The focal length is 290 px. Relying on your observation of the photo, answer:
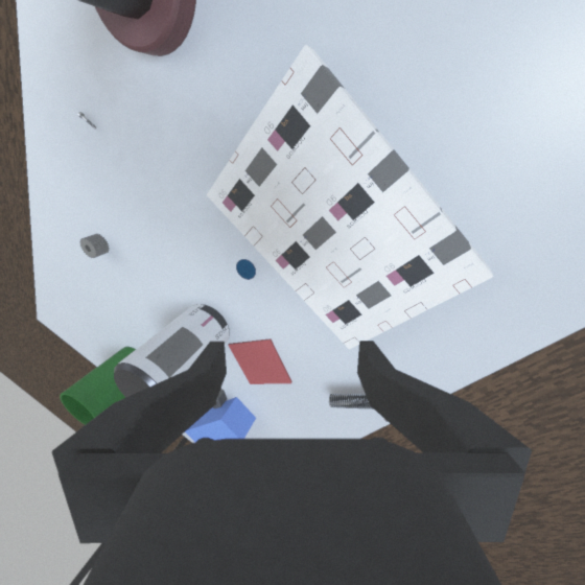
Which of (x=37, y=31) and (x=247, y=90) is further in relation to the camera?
(x=37, y=31)

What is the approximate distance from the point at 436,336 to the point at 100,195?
407 millimetres

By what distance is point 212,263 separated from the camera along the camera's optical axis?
0.33 m

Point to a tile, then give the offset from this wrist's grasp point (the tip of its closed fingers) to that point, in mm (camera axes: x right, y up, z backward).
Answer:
[260,361], offset (-42, -64, -257)

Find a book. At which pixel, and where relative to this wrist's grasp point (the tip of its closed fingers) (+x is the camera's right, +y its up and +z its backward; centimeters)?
(342, 210), offset (4.0, 9.3, -10.9)

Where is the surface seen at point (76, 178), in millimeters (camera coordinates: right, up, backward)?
(-262, 139, -349)

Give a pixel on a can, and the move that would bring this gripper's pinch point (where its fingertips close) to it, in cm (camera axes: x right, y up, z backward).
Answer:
(170,349), offset (-12.6, -3.2, -17.7)

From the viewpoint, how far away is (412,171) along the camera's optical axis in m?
0.21

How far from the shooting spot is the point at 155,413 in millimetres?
82

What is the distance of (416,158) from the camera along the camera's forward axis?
0.21 metres

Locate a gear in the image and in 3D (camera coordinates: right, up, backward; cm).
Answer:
(94, 246), at (-25.4, 6.0, -37.0)

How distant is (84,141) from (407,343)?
0.41 meters

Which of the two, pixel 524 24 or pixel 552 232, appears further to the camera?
pixel 552 232

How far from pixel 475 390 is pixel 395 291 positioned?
127.0cm

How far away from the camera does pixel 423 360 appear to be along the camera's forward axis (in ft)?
0.94

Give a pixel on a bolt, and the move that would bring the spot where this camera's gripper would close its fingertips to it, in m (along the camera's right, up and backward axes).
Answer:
(83, 116), offset (-0.217, 0.210, -0.176)

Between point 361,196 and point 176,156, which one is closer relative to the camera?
point 361,196

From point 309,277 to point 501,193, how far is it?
158mm

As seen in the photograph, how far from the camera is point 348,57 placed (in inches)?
7.71

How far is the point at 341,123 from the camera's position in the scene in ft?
0.66

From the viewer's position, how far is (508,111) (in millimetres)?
179

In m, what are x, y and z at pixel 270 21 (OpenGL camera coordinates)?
(-0.016, 0.191, -0.203)

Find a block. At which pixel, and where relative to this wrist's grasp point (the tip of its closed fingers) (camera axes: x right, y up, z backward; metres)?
(224, 422), offset (-0.098, -0.159, -0.290)
